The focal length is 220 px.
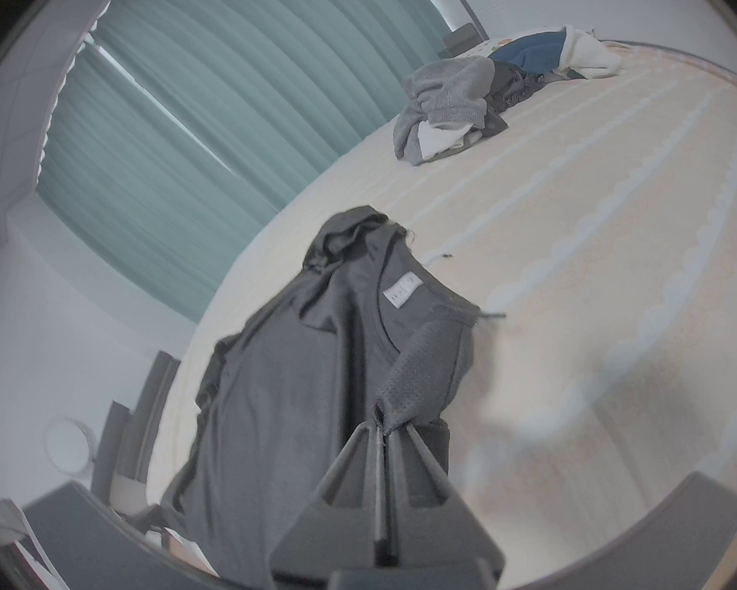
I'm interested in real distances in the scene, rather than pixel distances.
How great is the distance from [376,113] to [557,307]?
1578mm

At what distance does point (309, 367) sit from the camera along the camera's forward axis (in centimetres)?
21.7

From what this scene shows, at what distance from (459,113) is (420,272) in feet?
0.805

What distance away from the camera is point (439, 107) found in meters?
0.254

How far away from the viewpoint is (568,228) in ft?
0.408

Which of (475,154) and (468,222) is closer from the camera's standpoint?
(468,222)

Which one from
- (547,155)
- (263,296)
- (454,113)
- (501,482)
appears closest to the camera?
(501,482)

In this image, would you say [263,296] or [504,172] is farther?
[263,296]

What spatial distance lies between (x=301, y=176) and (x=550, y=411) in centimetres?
167.5

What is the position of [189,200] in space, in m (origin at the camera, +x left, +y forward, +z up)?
(1.335, 1.353, 0.714)

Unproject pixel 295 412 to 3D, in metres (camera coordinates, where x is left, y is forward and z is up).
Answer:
(0.069, 0.190, -0.109)

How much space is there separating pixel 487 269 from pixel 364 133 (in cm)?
151.2

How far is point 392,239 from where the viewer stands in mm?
237

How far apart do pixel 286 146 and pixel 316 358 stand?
5.041 ft

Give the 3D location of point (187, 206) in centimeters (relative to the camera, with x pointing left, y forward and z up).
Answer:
(137.8, 137.7, 68.0)

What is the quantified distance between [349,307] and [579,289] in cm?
18.6

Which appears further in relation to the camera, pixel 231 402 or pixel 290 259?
pixel 290 259

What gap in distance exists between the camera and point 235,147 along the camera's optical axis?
3.938 feet

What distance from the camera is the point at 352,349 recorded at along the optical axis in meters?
0.180

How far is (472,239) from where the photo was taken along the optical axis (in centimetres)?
17.9

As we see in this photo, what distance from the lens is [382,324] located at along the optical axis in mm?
186

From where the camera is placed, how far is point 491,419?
9.8 centimetres

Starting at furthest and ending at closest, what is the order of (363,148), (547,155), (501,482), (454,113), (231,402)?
(363,148), (231,402), (454,113), (547,155), (501,482)
